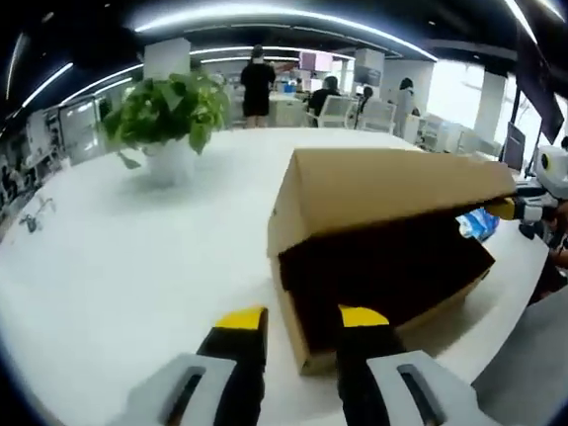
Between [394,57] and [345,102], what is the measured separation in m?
4.41

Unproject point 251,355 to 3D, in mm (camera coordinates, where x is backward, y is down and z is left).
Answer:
(-67, 55, 14)

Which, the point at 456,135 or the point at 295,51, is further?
the point at 295,51

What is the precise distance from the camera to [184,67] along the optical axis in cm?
387.0

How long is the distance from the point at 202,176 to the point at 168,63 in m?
5.43

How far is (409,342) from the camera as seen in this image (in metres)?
0.19

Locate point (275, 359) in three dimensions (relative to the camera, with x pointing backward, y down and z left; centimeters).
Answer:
(-19.0, 16.1, 1.3)

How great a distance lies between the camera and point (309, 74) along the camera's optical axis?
2.93 metres

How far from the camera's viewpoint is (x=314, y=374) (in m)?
0.17

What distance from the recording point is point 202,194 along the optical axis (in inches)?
18.65

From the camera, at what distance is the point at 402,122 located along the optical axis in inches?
119.79

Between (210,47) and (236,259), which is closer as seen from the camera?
(236,259)

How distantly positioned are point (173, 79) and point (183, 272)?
1.298 ft

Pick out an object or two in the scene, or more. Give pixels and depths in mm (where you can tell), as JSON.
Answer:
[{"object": "shoe box", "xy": [373, 266]}, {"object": "white table", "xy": [126, 256], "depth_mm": 298}]

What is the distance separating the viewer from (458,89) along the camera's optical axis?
9.726 ft

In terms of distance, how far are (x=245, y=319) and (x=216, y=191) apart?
43.0 centimetres

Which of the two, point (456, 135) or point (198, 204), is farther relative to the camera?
point (456, 135)

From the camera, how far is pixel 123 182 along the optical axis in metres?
0.54
